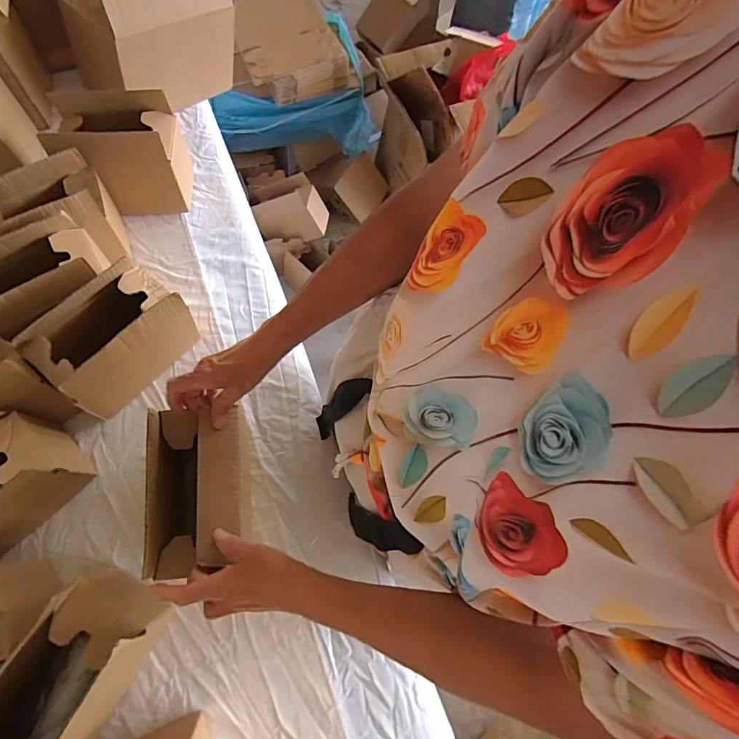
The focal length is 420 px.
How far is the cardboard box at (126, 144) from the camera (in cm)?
68.1
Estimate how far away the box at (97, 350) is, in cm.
56.5
